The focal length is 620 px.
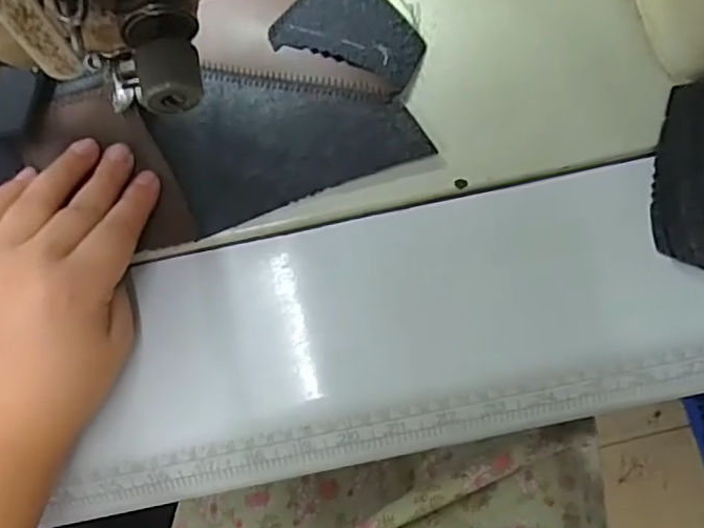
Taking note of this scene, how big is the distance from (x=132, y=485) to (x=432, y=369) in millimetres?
166

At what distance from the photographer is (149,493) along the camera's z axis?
313 mm

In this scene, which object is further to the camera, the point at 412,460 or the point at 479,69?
the point at 412,460

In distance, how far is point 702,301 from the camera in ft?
1.053

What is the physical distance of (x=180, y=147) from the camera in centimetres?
32.0

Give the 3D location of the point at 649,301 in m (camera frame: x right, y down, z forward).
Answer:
(0.148, 0.020, 0.323)

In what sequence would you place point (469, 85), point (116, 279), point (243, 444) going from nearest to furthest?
point (116, 279) < point (243, 444) < point (469, 85)

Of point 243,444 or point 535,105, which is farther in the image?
point 535,105

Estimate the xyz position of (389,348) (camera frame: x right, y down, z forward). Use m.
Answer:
(0.019, 0.043, 0.316)

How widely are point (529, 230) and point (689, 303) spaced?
86mm

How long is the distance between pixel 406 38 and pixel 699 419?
0.880 metres

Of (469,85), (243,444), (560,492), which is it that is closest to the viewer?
(243,444)

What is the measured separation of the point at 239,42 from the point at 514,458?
316mm

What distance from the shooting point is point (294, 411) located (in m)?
0.310

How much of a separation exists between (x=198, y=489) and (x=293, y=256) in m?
0.134

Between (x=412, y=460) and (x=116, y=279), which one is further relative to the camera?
(x=412, y=460)

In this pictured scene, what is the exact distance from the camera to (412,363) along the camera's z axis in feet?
1.036

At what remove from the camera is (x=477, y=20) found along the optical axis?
0.348 meters

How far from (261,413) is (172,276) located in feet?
0.272

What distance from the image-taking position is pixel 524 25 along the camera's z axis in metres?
0.350

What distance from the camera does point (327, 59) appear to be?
0.329 m

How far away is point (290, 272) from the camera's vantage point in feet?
1.044

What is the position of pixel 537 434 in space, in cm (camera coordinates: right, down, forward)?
(13.0, 12.1, 44.0)
